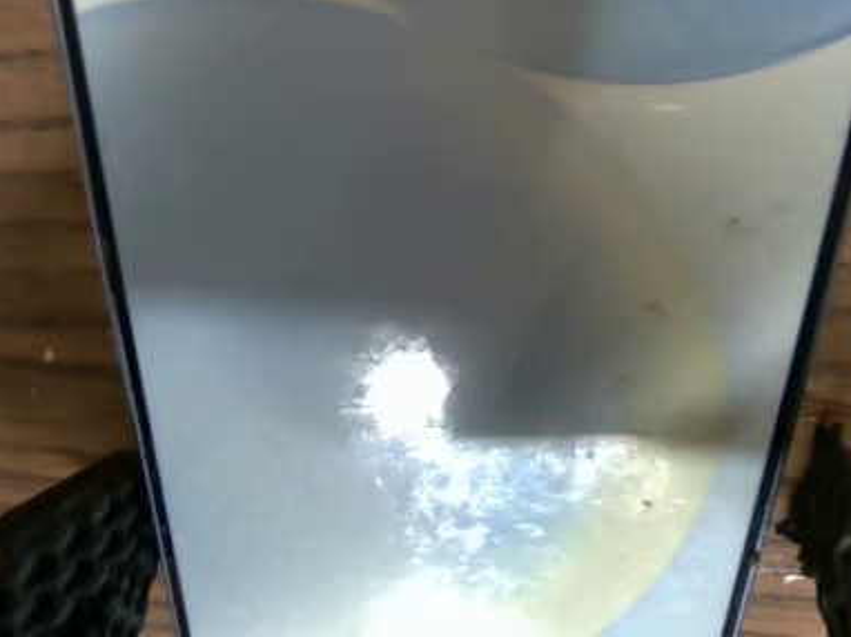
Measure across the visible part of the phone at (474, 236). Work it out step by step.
Actual size ≈ 8.0 cm
Endpoints: (99, 236), (838, 236)
Size in the image = 838 - 99 = 739 px
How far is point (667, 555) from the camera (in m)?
0.093
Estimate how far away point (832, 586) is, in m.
0.088
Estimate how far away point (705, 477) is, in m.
0.088
